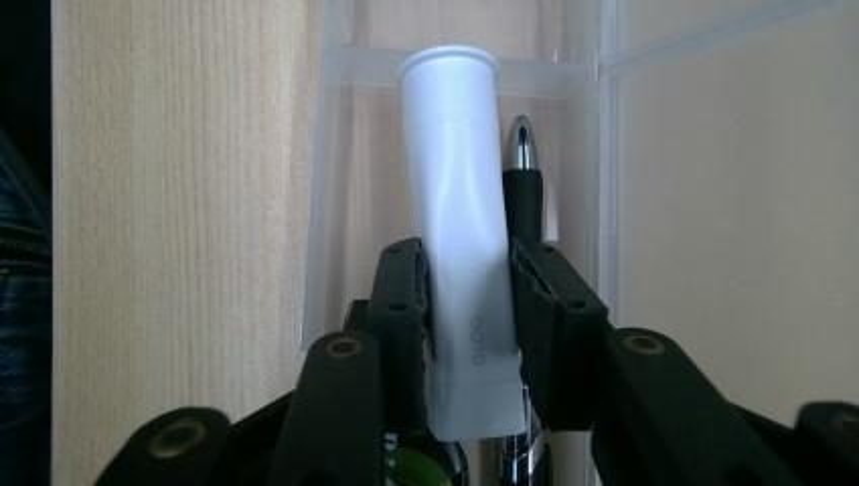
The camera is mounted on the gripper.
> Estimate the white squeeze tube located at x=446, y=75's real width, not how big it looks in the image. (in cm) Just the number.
1.7
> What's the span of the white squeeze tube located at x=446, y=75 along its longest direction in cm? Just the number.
7.9
